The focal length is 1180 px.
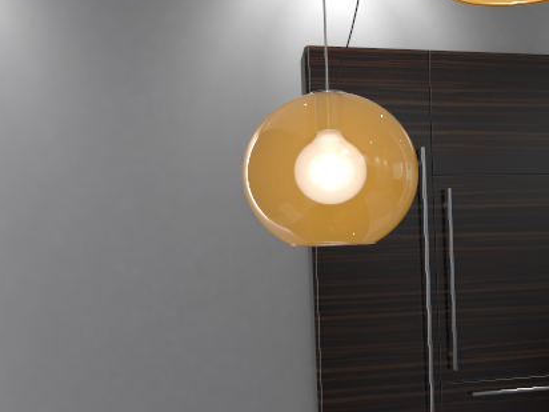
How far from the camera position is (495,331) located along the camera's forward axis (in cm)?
568

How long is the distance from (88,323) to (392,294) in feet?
4.56

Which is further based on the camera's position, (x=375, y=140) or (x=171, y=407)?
(x=171, y=407)

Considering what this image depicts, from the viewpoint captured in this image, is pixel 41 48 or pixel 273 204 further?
pixel 41 48

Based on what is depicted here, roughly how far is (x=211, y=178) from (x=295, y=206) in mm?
3147

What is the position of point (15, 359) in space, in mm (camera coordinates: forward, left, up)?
(5139, 1088, -652)

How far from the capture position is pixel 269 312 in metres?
5.44

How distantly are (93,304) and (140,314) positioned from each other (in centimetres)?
20

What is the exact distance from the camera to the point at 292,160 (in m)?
2.27

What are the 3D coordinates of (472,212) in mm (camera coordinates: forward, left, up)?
(5682, -958, -30)

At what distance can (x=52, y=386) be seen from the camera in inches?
204

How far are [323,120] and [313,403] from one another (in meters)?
3.37

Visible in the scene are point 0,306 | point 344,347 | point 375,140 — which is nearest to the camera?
point 375,140

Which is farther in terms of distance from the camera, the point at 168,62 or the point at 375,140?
the point at 168,62

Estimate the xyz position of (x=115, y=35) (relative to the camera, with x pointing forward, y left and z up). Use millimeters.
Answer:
(5336, 683, 738)

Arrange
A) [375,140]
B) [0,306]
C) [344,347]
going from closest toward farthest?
[375,140] < [0,306] < [344,347]

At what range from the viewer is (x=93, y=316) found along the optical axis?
17.2 feet

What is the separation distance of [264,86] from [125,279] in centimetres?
108

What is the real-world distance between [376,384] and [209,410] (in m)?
0.78

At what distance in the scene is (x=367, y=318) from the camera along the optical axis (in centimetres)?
551

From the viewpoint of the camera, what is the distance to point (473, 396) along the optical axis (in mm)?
5625

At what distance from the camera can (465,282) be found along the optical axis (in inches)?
222

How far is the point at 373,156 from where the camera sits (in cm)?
227
